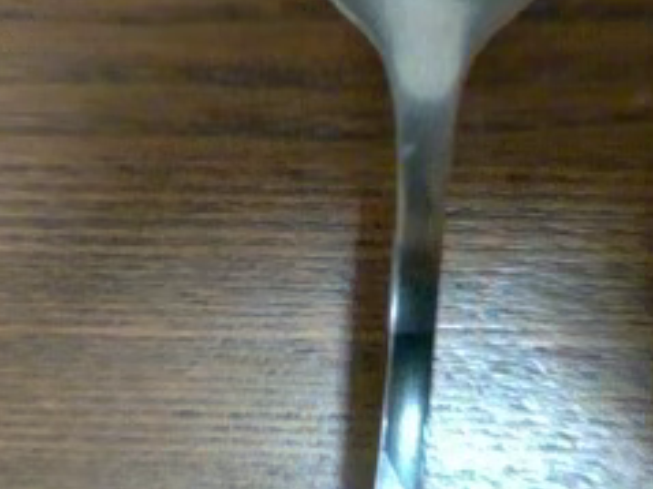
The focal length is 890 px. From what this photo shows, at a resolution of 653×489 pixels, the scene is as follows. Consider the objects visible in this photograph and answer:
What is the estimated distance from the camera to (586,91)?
0.086 meters

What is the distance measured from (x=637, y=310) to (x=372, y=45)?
0.040 m

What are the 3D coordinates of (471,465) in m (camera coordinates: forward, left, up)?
(0.103, -0.016, -0.025)

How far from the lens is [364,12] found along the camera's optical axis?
7.9 centimetres

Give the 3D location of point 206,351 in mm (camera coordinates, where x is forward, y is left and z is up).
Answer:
(96, 13, -11)

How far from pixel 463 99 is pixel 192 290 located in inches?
1.33

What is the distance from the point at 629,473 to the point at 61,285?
67 mm

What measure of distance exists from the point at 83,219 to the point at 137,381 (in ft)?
0.064

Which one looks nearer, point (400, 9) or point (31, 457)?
point (400, 9)

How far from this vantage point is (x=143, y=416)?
9.9 centimetres

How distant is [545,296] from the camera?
95 millimetres

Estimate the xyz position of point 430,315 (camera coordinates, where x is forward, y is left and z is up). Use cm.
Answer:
(9.3, -1.1, -0.7)

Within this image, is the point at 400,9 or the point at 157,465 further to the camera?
the point at 157,465

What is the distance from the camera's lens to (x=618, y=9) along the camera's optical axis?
8.3cm

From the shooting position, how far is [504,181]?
8.9 centimetres

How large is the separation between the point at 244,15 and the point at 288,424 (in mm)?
45

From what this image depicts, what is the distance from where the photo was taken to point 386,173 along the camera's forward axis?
89 mm

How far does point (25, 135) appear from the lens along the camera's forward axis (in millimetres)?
85

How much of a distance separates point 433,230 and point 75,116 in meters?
0.037

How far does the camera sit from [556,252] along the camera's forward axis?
0.304 feet
